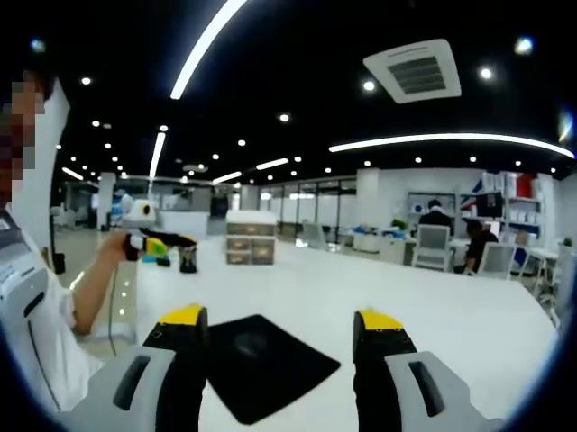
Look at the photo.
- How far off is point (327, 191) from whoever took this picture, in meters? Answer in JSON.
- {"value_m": 6.1}
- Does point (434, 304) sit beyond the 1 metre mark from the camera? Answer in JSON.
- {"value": false}
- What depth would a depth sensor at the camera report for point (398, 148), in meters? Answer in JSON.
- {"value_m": 3.9}
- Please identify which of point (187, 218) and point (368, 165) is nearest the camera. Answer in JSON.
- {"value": "point (187, 218)"}
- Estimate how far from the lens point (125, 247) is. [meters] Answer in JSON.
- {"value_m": 0.3}
